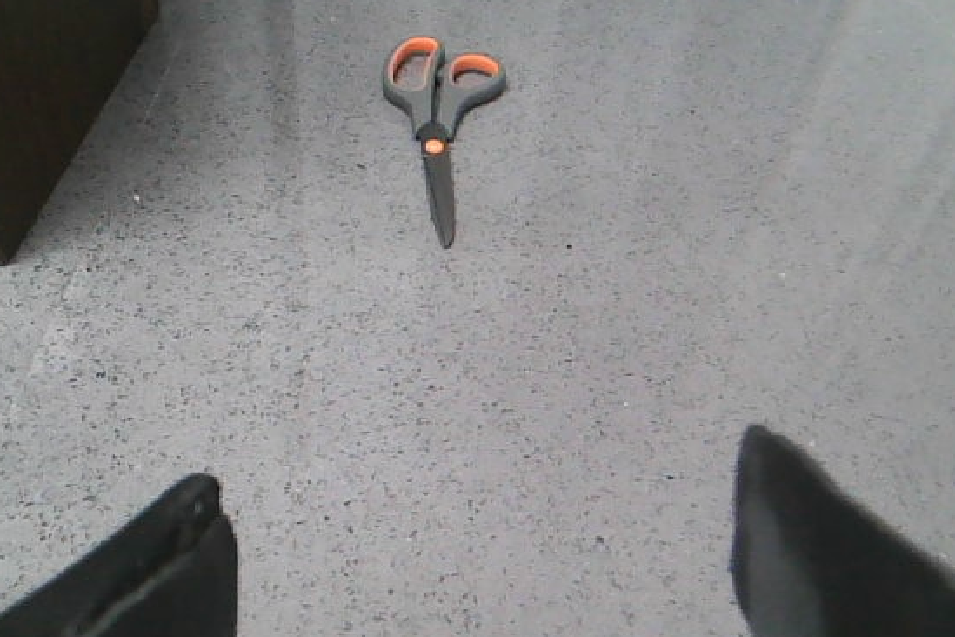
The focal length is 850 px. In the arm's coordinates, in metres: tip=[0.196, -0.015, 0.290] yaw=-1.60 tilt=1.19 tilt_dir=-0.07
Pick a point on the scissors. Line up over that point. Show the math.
Scissors: at (437, 101)
Going straight down, the gripper lands: below the image
Offset right in the image ≈ -0.013 m
Offset up in the image ≈ 0.410 m
Image right, in the arm's axes = (cos(yaw), sin(yaw)) = (cos(-1.60), sin(-1.60)) = (-0.029, -1.000)
Image up, in the arm's axes = (-sin(yaw), cos(yaw)) = (1.000, -0.029)
Move = offset right × image right + offset up × image up = -0.013 × (-0.029, -1.000) + 0.410 × (1.000, -0.029) = (0.410, 0.001) m
Target = tip + move = (0.196, -0.015) + (0.410, 0.001) = (0.606, -0.014) m
Distance to move = √(0.410² + 0.001²) = 0.410 m
Lined up before the move (within 0.02 m)? 0.410 ≥ 0.02, so no
